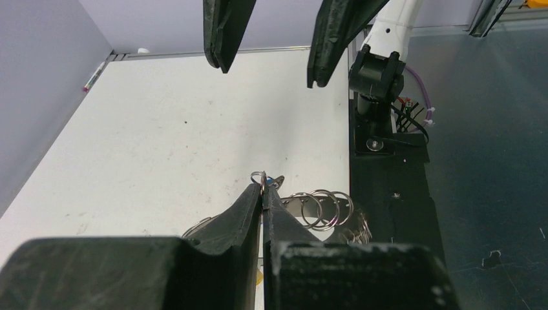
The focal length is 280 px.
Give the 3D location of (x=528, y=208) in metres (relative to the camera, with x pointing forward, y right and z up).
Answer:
(0.421, 0.391, -0.077)

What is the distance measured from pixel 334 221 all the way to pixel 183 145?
0.359 m

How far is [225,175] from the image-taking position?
546mm

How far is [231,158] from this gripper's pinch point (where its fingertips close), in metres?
0.423

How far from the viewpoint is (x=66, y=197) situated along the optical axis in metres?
0.579

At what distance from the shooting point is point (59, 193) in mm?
589

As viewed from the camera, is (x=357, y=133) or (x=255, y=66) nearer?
(x=357, y=133)

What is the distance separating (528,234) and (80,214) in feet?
2.515

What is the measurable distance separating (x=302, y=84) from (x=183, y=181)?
1.133ft

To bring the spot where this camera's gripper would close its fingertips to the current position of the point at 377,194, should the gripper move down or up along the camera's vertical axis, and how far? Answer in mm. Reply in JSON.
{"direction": "down", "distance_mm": 43}

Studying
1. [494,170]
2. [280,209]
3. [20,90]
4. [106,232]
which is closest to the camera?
[280,209]

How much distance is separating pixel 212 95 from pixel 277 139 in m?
0.220

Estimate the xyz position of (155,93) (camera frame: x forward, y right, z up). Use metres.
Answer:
(0.723, -0.304, 0.169)

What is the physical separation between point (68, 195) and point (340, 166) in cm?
56.2

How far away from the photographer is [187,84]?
2.368ft

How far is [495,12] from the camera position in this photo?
1.983 ft

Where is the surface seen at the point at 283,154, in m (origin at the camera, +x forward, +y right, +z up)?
(0.550, 0.022, 0.008)

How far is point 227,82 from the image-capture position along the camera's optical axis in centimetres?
70.0

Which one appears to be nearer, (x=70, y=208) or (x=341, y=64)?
(x=70, y=208)

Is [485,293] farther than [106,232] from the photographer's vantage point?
No

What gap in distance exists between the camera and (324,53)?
4.24 inches

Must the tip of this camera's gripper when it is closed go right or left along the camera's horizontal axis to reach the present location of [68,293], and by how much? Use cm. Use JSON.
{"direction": "left", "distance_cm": 1.7}

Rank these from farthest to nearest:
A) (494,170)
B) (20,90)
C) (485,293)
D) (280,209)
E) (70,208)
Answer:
(20,90) > (70,208) > (494,170) > (485,293) > (280,209)

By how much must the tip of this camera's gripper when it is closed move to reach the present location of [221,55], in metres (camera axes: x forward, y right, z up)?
(-0.024, -0.017, 0.063)

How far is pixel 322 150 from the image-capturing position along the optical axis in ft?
1.773

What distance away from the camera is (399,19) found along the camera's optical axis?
0.410m

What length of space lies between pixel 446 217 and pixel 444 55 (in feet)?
1.321
